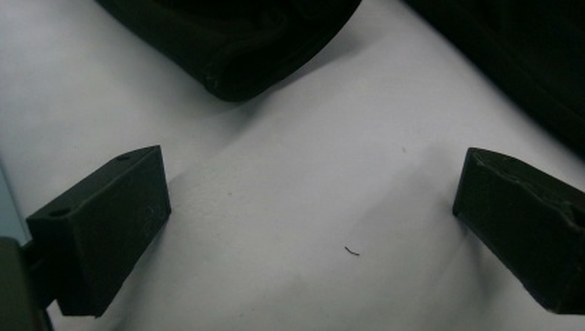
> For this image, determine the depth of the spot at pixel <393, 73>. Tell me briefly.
Seen from the camera, the spot at pixel <393, 73> lies at a depth of 4.7 in.
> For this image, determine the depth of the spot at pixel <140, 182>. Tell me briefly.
Seen from the camera, the spot at pixel <140, 182> lies at a depth of 2.8 in.
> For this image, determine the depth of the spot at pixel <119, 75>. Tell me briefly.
Seen from the camera, the spot at pixel <119, 75> lies at a depth of 4.5 in.
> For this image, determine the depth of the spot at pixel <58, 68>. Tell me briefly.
Seen from the camera, the spot at pixel <58, 68> lies at a depth of 4.6 in.
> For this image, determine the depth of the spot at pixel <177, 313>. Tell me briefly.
Seen from the camera, the spot at pixel <177, 313> lies at a depth of 3.2 in.
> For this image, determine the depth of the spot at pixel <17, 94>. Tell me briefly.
Seen from the camera, the spot at pixel <17, 94> lies at a depth of 4.3 in.
